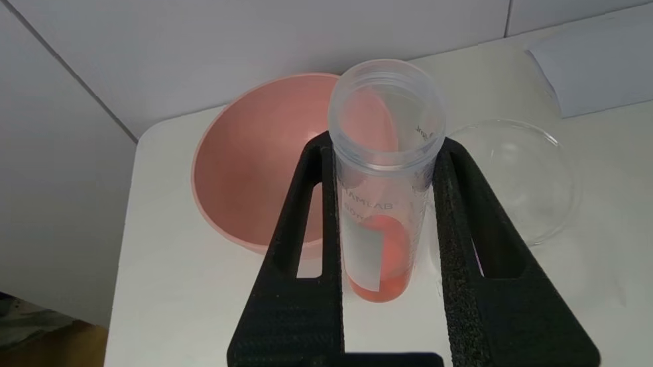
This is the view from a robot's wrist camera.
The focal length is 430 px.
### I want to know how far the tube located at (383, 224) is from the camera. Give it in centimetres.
Roughly 13.0cm from the viewpoint.

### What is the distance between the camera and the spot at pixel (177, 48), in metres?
Somewhere near 0.377m.

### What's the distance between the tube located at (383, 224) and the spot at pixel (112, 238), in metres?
~0.621m

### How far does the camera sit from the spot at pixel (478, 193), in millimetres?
Approximately 101mm.

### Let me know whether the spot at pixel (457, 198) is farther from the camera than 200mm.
no

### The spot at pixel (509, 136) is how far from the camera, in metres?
It's 0.358m away.

